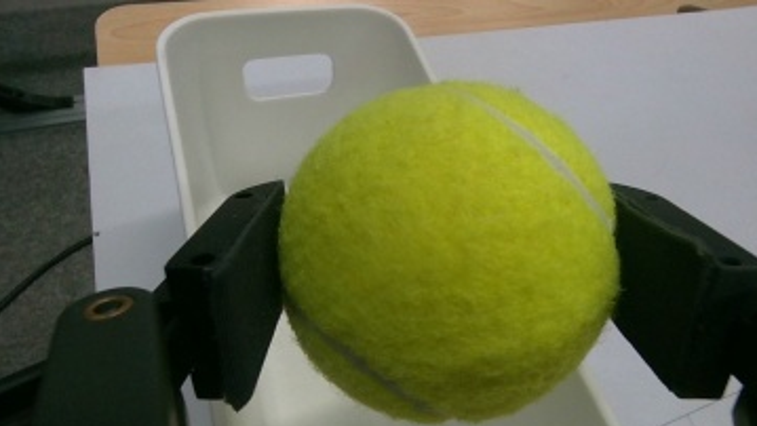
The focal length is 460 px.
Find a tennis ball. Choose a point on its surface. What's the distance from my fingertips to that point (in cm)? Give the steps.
Where the fingertips would meet: at (431, 233), depth ~ 10.8 cm
Tennis ball: at (445, 247), depth ~ 7.6 cm
Forward = object depth - fingertip depth = 7.6 - 10.8 = -3.2 cm
Right of the fingertips ~ 0.1 cm
Down from the fingertips ~ 0.4 cm
Total distance = sqrt(forward**2 + right**2 + down**2) = sqrt((-3.2)**2 + 0.1**2 + 0.4**2) = 3.2 cm
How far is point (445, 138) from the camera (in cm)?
8.0
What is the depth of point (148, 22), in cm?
34.5
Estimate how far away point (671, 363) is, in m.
0.084
